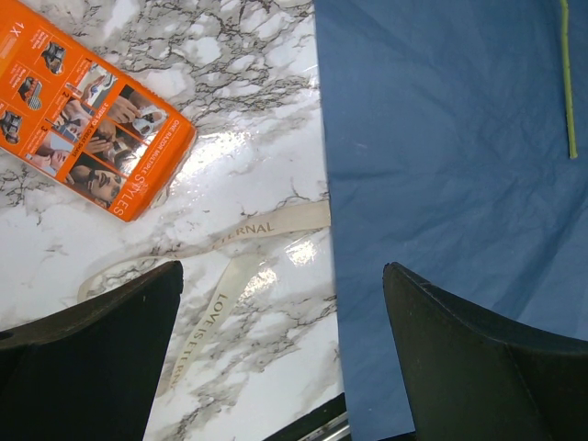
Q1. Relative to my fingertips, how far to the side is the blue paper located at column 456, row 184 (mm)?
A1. 167 millimetres to the right

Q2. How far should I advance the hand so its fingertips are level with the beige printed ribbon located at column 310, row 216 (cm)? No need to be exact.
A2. 15 centimetres

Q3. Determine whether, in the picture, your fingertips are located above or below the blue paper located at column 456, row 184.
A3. below

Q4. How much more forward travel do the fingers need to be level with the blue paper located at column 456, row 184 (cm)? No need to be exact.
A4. 18 centimetres

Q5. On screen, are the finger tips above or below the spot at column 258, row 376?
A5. above

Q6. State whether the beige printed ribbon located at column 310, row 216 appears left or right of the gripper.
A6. right

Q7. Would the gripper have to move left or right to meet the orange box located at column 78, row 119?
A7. left

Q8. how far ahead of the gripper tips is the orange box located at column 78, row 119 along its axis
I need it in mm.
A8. 162 millimetres

